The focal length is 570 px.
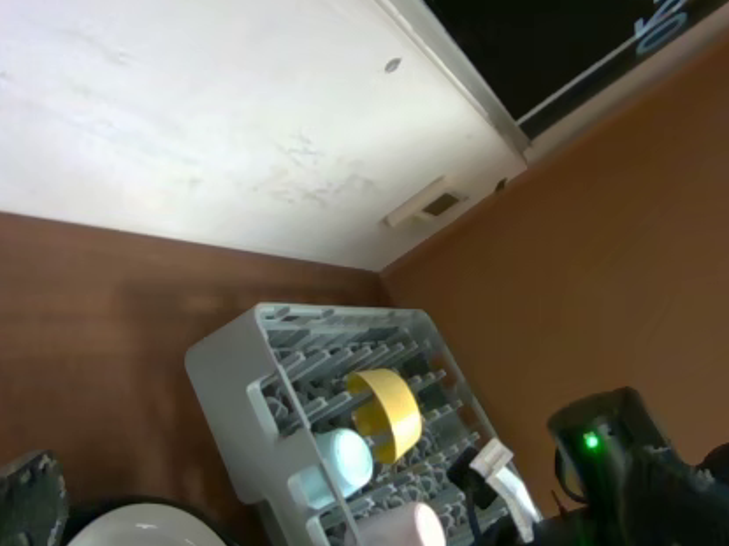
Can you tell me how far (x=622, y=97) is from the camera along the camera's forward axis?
40.39 inches

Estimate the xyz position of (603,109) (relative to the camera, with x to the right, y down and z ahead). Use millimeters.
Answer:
(429, -294, 1040)

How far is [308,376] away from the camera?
68.3 centimetres

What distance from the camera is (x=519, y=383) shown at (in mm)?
1036

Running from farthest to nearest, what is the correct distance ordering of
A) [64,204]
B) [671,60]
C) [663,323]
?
1. [671,60]
2. [663,323]
3. [64,204]

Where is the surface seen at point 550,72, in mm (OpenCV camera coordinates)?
(288, -311, 894)

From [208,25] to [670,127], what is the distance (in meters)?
0.837

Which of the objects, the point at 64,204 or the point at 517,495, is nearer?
the point at 517,495

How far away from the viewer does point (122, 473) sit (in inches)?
18.05

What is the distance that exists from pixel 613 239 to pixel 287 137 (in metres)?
0.641

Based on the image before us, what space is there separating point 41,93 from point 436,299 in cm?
83.8

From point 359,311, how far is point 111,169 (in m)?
0.364

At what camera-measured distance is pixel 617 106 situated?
102.9 cm

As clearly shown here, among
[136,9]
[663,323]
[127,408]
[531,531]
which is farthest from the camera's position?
[663,323]

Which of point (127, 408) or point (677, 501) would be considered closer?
point (677, 501)

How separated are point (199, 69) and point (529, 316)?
2.494 ft

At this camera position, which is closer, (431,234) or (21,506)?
(21,506)

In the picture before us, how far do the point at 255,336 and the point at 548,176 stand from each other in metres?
0.724

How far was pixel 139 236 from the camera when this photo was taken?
647 millimetres

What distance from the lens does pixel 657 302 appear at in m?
0.948

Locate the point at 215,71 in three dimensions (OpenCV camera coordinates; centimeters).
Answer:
(-13.0, -17.5, 49.0)

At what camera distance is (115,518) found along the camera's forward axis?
412mm

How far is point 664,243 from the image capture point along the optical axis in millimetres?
958
